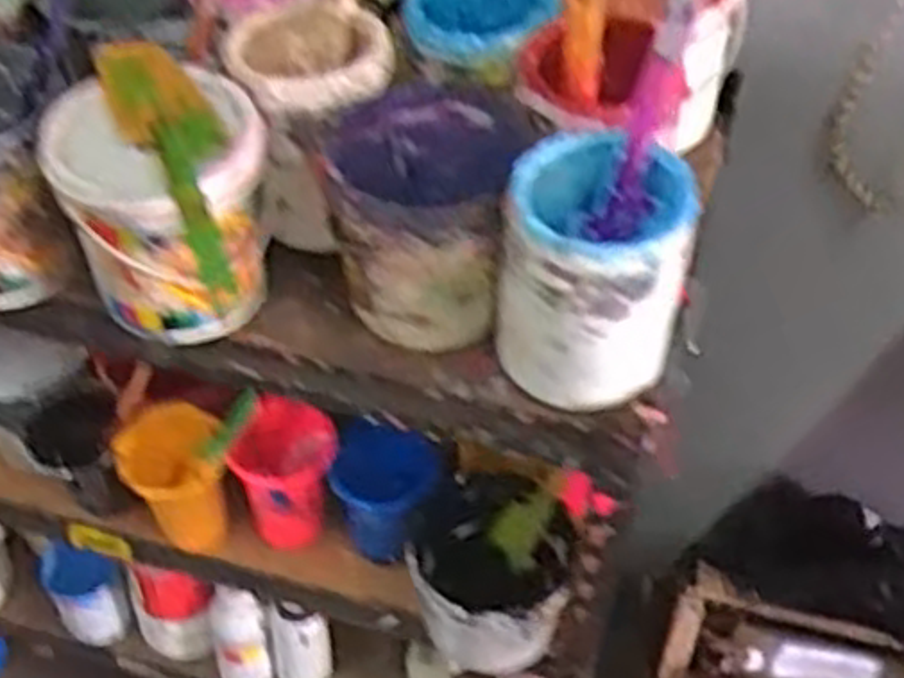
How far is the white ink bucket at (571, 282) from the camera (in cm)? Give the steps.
Opposite edges: (598, 129), (598, 411)
Physical size ≈ 16.9 cm
Size in the image = 411 − 129 = 282 px
Focal length ≈ 1200 px
Depth = focal length × physical size / size in the image = 1200 × 16.9 / 282 = 71.9 cm
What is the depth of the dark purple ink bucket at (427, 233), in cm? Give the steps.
Opposite edges: (422, 79), (422, 352)
Physical size ≈ 17.9 cm
Size in the image = 352 − 79 = 273 px
Depth = focal length × physical size / size in the image = 1200 × 17.9 / 273 = 78.7 cm
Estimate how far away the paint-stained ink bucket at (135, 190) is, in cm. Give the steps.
Opposite edges: (184, 67), (184, 346)
Physical size ≈ 18.0 cm
Size in the image = 346 − 67 = 279 px
Depth = focal length × physical size / size in the image = 1200 × 18.0 / 279 = 77.4 cm
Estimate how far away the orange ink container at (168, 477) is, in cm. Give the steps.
Opposite edges: (182, 400), (182, 551)
Physical size ≈ 12.7 cm
Size in the image = 551 − 400 = 151 px
Depth = focal length × physical size / size in the image = 1200 × 12.7 / 151 = 100.9 cm
